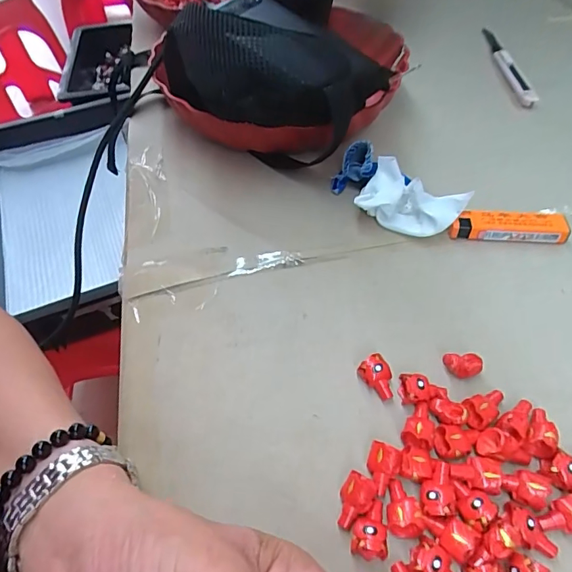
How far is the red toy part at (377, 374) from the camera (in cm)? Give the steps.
Opposite edges: (361, 362), (392, 397)
Physical size ~ 2.7 cm
Size in the image = sqrt((392 - 361)**2 + (397 - 362)**2) = 47 px
Focal length ~ 460 px
Distance from the camera = focal length * physical size / size in the image = 460 * 2.7 / 47 = 26.4 cm
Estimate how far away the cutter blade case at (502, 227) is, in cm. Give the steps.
Opposite edges: (451, 224), (570, 228)
Physical size ~ 8.7 cm
Size in the image = sqrt((570 - 451)**2 + (228 - 224)**2) = 119 px
Distance from the camera = focal length * physical size / size in the image = 460 * 8.7 / 119 = 33.6 cm
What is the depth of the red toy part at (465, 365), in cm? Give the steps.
Opposite edges: (443, 364), (483, 363)
Physical size ~ 2.3 cm
Size in the image = sqrt((483 - 443)**2 + (364 - 363)**2) = 40 px
Distance from the camera = focal length * physical size / size in the image = 460 * 2.3 / 40 = 26.4 cm
